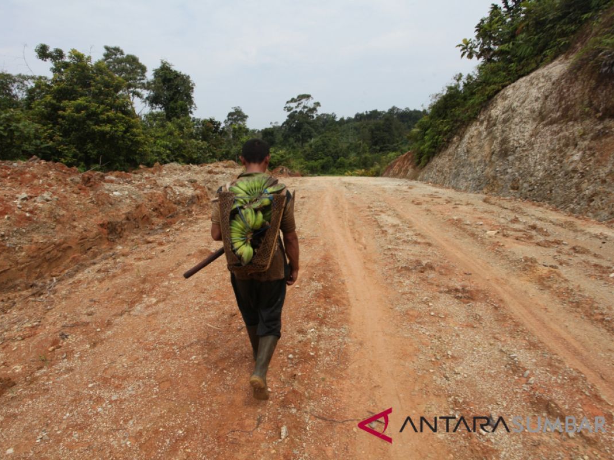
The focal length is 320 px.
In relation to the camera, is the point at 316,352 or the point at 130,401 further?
the point at 316,352

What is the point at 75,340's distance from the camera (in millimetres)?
3160

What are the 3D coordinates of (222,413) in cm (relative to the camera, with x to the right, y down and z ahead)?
(-60, 131, 229)

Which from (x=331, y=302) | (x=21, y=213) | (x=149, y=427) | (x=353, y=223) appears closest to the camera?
(x=149, y=427)

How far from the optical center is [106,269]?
15.9ft

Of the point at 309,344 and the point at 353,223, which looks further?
the point at 353,223

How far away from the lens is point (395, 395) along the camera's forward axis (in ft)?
8.02

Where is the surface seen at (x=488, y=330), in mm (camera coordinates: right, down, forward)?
(1737, 971, 3186)

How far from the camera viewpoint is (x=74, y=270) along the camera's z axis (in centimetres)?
485

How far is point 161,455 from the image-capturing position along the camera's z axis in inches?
77.9

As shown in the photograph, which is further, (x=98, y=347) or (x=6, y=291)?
(x=6, y=291)

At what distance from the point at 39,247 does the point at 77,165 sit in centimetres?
696

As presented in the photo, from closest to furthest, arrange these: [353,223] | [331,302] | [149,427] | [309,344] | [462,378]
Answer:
1. [149,427]
2. [462,378]
3. [309,344]
4. [331,302]
5. [353,223]

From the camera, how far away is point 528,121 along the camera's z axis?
9.96 metres

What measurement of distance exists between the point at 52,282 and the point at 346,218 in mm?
5506

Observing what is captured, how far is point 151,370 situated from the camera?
2749 mm

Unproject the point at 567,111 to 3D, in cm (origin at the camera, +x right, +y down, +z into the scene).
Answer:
(680, -312, 877)

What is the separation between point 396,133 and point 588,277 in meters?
43.0

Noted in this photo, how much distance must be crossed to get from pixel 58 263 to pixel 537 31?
15.1 metres

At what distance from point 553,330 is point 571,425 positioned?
47.1 inches

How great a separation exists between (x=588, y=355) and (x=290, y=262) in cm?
260

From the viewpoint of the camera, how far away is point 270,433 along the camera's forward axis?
2134 mm

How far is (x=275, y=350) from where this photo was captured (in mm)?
2975
